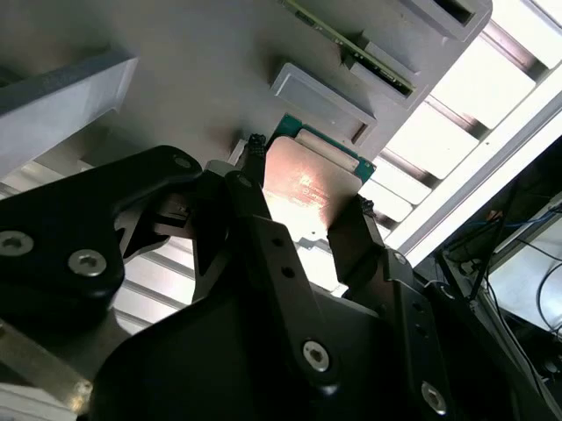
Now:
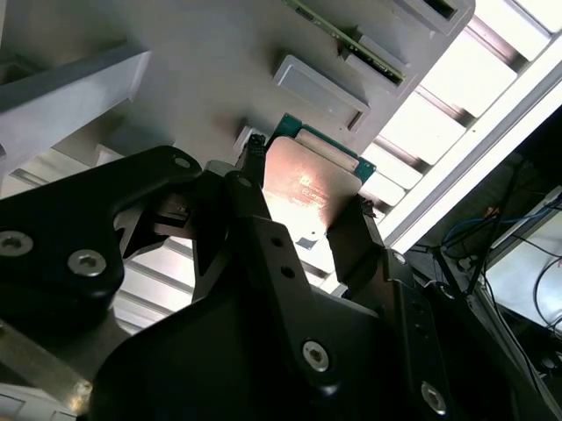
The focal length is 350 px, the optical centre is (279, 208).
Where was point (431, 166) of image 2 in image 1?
[440, 180]
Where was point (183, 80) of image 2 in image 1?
[173, 89]
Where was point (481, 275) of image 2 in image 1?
[484, 280]
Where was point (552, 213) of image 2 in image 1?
[556, 217]
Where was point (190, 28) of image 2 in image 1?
[179, 33]
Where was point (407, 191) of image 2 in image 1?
[414, 206]
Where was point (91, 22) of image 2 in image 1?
[72, 26]
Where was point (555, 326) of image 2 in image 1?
[558, 331]
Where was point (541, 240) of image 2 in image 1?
[544, 244]
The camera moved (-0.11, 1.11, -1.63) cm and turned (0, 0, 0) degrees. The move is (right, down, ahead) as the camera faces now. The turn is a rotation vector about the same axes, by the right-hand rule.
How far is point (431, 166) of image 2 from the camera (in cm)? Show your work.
Match in image 1: (440, 180)
Lens distortion: small
Without the rotation = (440, 180) rotated by (0, 0, 0) degrees = (440, 180)
Disparity in y = 180 - 166 = 14 px
Pixels from centre = 180 - 208 = -28 px
Depth = (focal length * move down - pixels from centre * move ahead) / disparity = (350 * 1.11 - (-28) * (-1.63)) / 14 = (388.5 - 45.64) / 14 = 342.86 / 14 = 24.5 cm
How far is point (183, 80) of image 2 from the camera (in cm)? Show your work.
Match in image 1: (173, 89)
Lens distortion: small
Without the rotation = (173, 89) rotated by (0, 0, 0) degrees = (173, 89)
Disparity in x = 173 - 183 = -10 px
Pixels from centre = 173 - 279 = -106 px
Depth = (focal length * move right - pixels from centre * move ahead) / disparity = (350 * (-0.11) - (-106) * (-1.63)) / (-10) = (-38.5 - 172.78) / (-10) = -211.28 / (-10) = 21.1 cm
